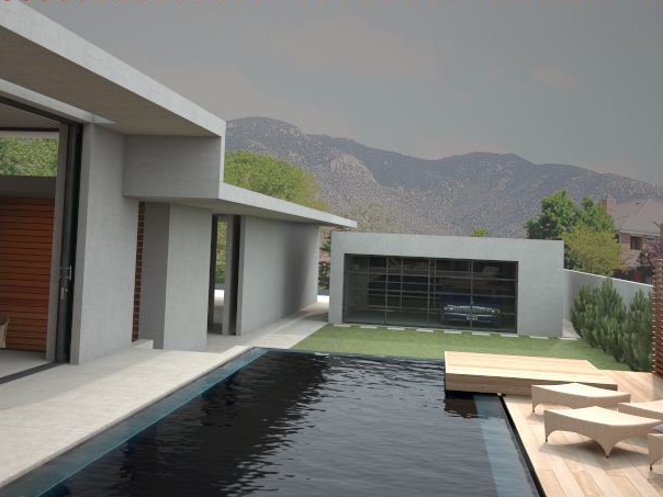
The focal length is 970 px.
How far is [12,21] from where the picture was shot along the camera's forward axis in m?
6.97

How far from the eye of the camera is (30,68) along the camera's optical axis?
864cm

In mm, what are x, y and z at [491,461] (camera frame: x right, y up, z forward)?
(1337, -1788, 8613)

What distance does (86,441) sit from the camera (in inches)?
330

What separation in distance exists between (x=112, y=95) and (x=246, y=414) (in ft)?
12.0

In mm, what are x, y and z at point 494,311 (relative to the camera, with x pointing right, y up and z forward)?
(4768, -1803, 29532)

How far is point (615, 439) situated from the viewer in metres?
9.05

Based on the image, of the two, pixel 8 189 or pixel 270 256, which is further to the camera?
pixel 270 256

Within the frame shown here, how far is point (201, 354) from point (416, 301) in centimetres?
1567

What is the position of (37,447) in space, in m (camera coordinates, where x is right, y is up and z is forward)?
(-2.43, -1.64, 8.04)

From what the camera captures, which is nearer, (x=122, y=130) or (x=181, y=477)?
(x=181, y=477)

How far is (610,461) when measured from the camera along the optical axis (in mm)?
8901

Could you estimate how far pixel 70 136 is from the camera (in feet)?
42.0

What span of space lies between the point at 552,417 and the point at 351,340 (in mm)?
15247

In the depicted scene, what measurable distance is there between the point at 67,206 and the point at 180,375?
8.94ft

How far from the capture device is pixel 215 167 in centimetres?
1422

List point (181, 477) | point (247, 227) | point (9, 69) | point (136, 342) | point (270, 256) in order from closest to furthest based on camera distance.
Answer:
point (181, 477), point (9, 69), point (136, 342), point (247, 227), point (270, 256)

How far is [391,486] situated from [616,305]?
60.1ft

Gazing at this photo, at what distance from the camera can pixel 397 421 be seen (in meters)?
10.2

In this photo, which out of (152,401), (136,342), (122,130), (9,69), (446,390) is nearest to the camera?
(9,69)

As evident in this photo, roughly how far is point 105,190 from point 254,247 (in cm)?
1179

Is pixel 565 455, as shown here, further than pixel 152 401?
No

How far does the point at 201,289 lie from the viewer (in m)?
19.7
